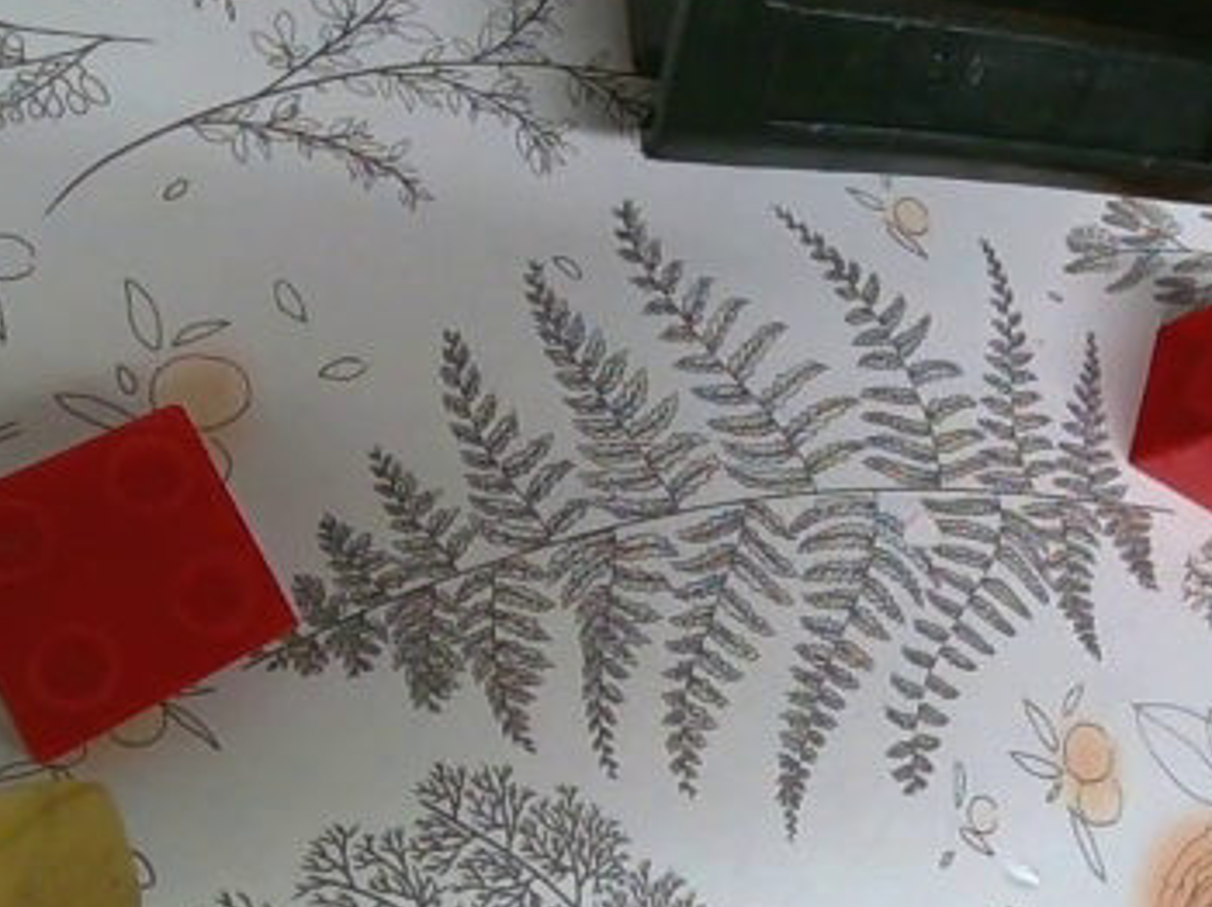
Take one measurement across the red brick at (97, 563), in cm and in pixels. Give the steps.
Actual size ~ 3.1 cm
Endpoints: (42, 461), (170, 698)
Size in pixels = sqrt((170 - 42)**2 + (698 - 461)**2) = 269 px
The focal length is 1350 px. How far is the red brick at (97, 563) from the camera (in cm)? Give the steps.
Depth = focal length * actual size / size in pixels = 1350 * 3.1 / 269 = 15.6 cm
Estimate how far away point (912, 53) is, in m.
0.206
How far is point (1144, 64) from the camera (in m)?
0.225
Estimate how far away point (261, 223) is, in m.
0.194
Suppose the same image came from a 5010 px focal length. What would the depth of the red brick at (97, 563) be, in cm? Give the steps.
Depth = focal length * actual size / size in pixels = 5010 * 3.1 / 269 = 57.7 cm
